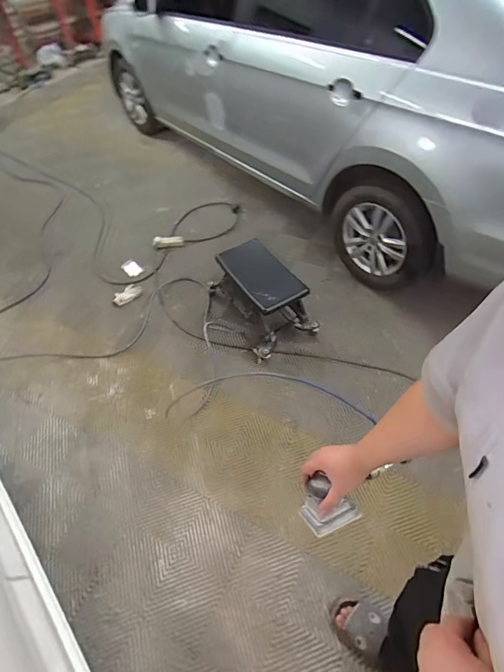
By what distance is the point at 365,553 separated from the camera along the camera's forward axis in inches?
50.80

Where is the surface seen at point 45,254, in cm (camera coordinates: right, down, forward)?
(-125.3, -49.5, 224.0)

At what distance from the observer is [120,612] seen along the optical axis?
1.220 metres

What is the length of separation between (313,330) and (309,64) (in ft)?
4.113

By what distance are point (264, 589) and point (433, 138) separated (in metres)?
1.609

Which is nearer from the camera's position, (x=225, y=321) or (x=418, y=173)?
(x=418, y=173)

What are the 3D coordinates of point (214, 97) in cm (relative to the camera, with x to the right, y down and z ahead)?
(-23.8, -149.6, 232.0)

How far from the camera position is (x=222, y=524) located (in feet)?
4.528

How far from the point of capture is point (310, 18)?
7.064ft

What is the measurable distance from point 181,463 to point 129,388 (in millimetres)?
444

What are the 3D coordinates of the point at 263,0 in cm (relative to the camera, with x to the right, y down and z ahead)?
(6.5, -192.3, 211.4)

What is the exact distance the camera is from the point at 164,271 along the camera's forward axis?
2259mm

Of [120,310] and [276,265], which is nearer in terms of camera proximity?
[276,265]

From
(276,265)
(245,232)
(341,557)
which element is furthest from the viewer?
(245,232)

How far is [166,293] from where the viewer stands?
2.087 m

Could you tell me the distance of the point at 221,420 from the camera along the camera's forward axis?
1635 mm

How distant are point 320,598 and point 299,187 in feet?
6.487

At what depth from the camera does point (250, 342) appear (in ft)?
6.210

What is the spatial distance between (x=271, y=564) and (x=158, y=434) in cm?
67.5

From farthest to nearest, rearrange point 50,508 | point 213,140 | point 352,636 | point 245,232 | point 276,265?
point 213,140 > point 245,232 > point 276,265 > point 50,508 > point 352,636

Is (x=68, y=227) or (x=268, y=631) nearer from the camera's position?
(x=268, y=631)

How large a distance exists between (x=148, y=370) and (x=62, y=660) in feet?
3.585

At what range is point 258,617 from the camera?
3.918ft
